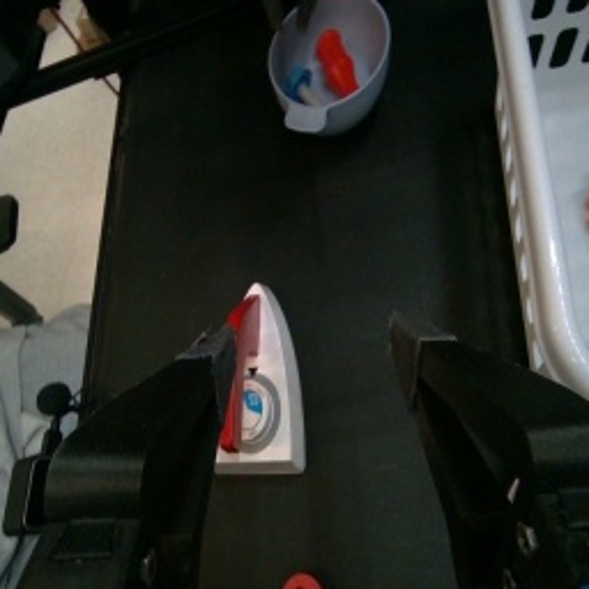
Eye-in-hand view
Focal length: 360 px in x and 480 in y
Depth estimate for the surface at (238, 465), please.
Roughly 26.5 cm from the viewpoint.
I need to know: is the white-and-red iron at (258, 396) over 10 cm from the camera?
yes
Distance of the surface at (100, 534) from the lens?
Somewhere near 6.8 cm.
